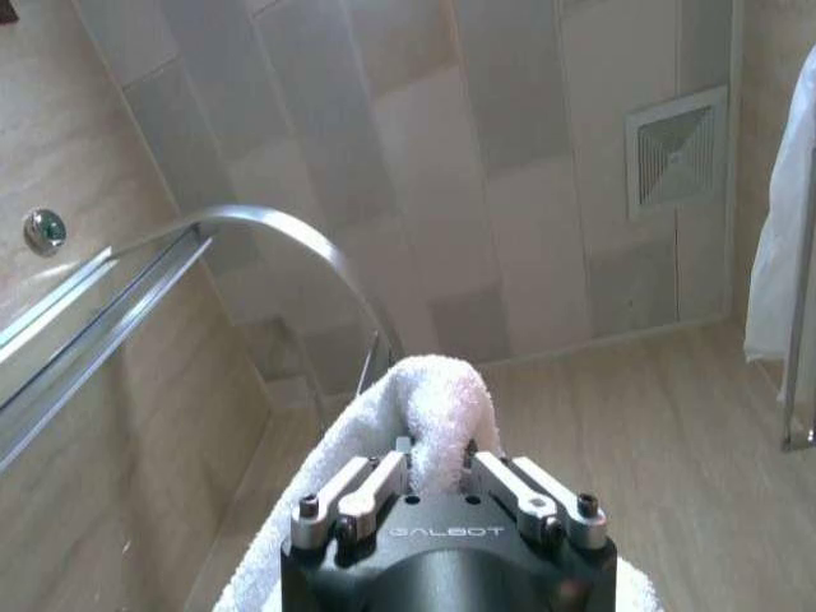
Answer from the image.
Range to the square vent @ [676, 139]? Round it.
133 cm.
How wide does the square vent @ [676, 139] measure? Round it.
29 cm.
